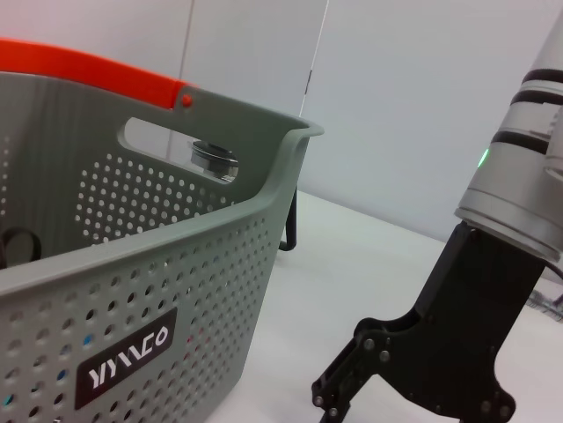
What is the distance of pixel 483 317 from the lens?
0.902ft

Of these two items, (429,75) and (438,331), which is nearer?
(438,331)

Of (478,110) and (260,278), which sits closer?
(260,278)

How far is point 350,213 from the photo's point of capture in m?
0.886

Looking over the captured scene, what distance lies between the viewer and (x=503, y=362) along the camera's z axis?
0.513 metres

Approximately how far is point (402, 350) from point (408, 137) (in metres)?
0.634

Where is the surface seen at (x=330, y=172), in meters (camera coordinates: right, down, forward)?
(0.096, -0.075, 0.935)

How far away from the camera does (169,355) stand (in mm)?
252

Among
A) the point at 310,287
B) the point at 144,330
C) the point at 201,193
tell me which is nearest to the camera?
the point at 144,330

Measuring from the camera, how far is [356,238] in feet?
2.514

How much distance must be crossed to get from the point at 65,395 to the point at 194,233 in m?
0.076

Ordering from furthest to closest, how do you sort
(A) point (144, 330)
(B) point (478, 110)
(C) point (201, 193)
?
(B) point (478, 110) → (C) point (201, 193) → (A) point (144, 330)

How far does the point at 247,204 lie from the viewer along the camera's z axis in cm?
26.9

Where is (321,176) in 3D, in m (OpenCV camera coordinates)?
(0.081, -0.068, 0.944)

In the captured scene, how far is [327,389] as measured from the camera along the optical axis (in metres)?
0.305

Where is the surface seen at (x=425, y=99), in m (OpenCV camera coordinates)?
(0.235, -0.182, 0.847)

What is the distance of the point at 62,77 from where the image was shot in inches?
16.88

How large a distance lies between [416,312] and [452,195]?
0.606 meters

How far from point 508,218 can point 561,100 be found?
0.202ft

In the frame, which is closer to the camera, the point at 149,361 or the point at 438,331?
the point at 149,361

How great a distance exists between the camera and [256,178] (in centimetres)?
38.5

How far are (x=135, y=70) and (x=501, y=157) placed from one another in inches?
10.92

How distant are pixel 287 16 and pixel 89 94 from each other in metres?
0.435
